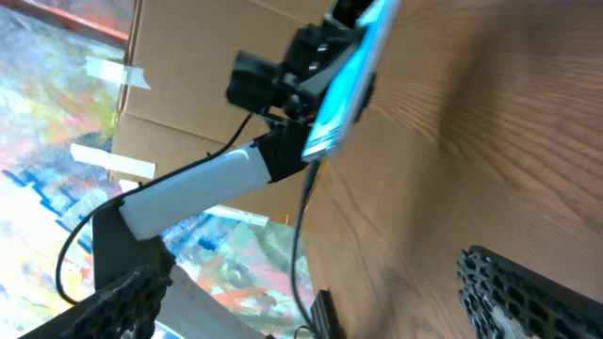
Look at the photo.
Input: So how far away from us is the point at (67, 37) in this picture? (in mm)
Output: 751 mm
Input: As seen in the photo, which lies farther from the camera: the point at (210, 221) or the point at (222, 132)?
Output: the point at (210, 221)
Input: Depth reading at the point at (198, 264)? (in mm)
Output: 1074 mm
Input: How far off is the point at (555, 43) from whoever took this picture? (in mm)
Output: 321 mm
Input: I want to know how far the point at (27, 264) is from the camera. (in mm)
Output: 943 mm
